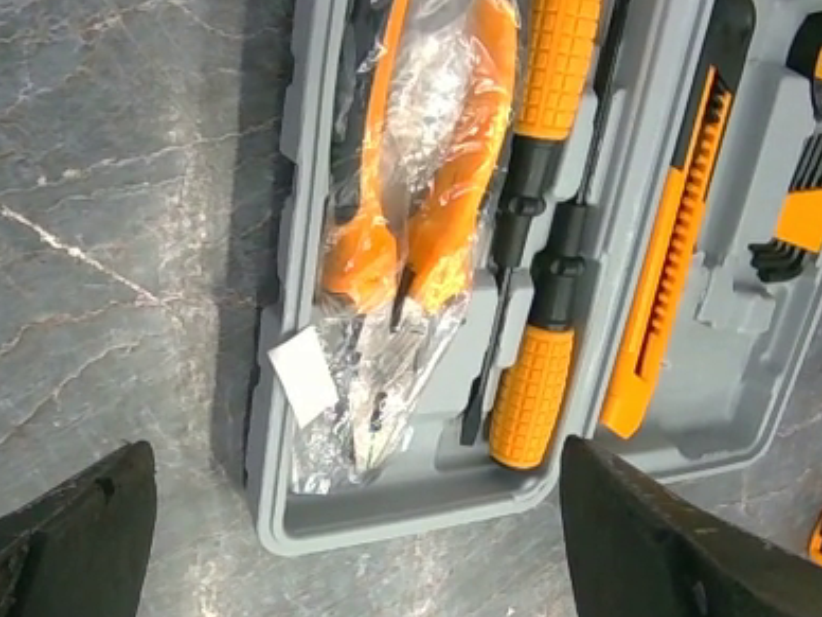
[INFO] closest to end effector among the case and the orange utility knife at (647,331): the orange utility knife
